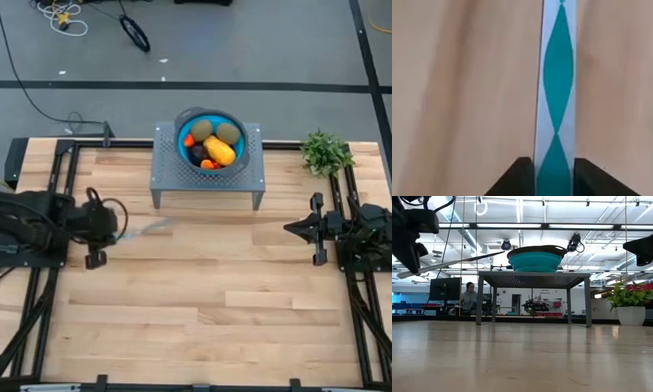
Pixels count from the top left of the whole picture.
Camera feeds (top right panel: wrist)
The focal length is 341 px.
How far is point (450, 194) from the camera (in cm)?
21.3
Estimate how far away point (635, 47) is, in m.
0.230
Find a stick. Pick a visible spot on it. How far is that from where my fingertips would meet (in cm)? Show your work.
Where the fingertips would meet: pixel (554, 177), depth ≈ 11.0 cm
Stick: pixel (559, 31), depth ≈ 10.1 cm
Ahead = object depth - fingertip depth = 10.1 - 11.0 = -0.9 cm
Right of the fingertips ≈ 0.1 cm
Down from the fingertips ≈ -4.5 cm
Total distance = √(ahead² + right² + down²) = √((-0.9)² + 0.1² + (-4.5)²) = 4.6 cm
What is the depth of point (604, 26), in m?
0.230
